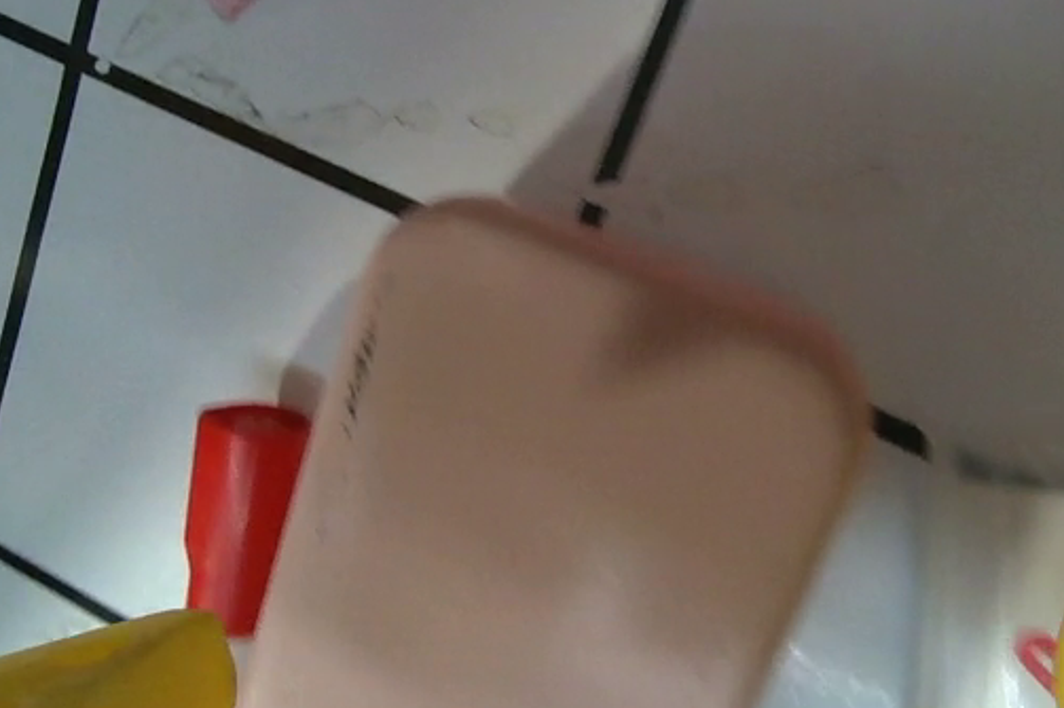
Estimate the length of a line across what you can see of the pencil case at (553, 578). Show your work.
Physical size ≈ 6.7 cm
Endpoints: (295, 498), (778, 648)
Size in pixels = sqrt((778 - 295)^2 + (648 - 498)^2) = 506 px
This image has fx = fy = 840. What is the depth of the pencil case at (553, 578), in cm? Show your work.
Distance = focal length * physical size / size in pixels = 840 * 6.7 / 506 = 11.1 cm
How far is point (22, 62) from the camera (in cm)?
15.2
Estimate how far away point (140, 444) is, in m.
0.158
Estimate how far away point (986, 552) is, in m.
0.123
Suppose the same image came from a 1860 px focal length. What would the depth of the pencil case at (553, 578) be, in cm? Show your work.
Distance = focal length * physical size / size in pixels = 1860 * 6.7 / 506 = 24.6 cm
